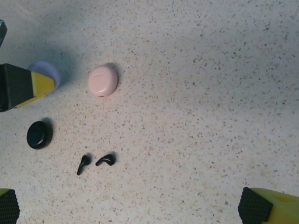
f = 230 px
Please report the distance between the lens and the black earbuds at (83, 164).
A: 33 centimeters
B: 13 centimeters
C: 21 centimeters
Answer:
A: 33 centimeters
Sideways distance, fingertips to the black earbuds at (83, 164)?
A: 6 centimeters to the right
B: 6 centimeters to the left
Answer:
B: 6 centimeters to the left
